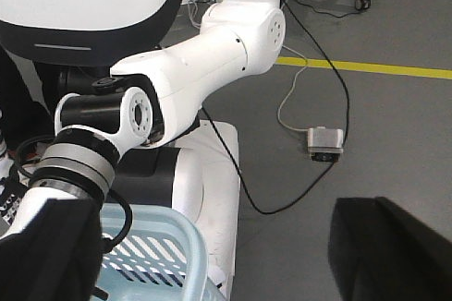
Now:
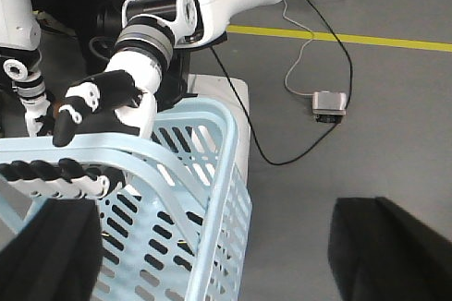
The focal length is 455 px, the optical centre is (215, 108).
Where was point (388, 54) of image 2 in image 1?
[386, 82]
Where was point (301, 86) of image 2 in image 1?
[295, 120]
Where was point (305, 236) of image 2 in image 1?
[301, 297]
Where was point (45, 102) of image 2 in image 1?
[7, 163]
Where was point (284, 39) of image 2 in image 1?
[276, 66]
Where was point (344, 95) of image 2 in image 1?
[341, 131]
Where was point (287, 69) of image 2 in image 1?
[280, 101]
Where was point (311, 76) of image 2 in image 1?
[306, 108]
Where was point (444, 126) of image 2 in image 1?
[448, 164]
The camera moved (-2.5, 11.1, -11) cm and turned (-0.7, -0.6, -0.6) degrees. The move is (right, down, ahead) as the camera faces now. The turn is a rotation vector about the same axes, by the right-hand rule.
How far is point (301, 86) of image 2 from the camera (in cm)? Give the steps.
Same point in image 1: (295, 120)
Lens distortion: small
Without the rotation = (295, 120) rotated by (0.7, 0.6, 0.6) degrees = (300, 115)
Shift in y = 115 − 86 = 29 px
Pixels from centre = 115 − 108 = 7 px
Depth = (focal length × move down − pixels from centre × move ahead) / shift = (455 × 11.1 − 7 × (-11)) / 29 = (5050.5 − (-77)) / 29 = 5127.5 / 29 = 176.8 cm
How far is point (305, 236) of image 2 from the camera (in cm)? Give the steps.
Same point in image 1: (301, 297)
Lens distortion: small
Without the rotation = (301, 297) rotated by (0.7, 0.6, 0.6) degrees = (304, 292)
Shift in y = 292 − 236 = 56 px
Pixels from centre = 292 − 108 = 184 px
Depth = (focal length × move down − pixels from centre × move ahead) / shift = (455 × 11.1 − 184 × (-11)) / 56 = (5050.5 − (-2024)) / 56 = 7074.5 / 56 = 126.3 cm
